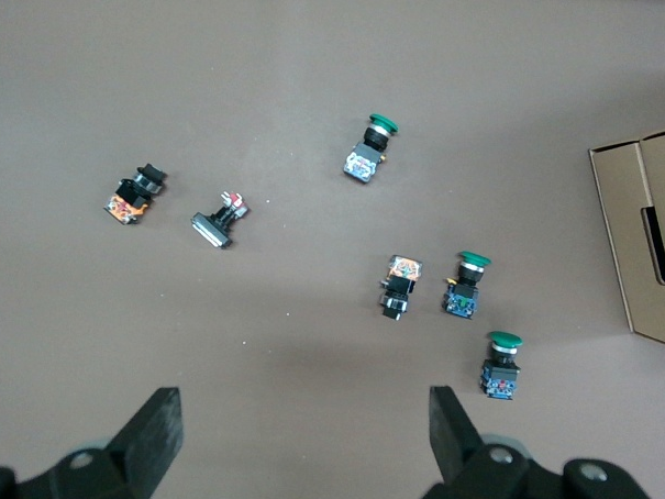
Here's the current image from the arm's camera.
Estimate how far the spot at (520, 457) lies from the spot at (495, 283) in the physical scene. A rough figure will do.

~46 cm

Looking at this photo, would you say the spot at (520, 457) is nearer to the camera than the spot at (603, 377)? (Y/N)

Y

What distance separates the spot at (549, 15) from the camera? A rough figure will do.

~52 cm

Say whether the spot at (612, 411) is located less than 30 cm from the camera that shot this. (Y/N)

N

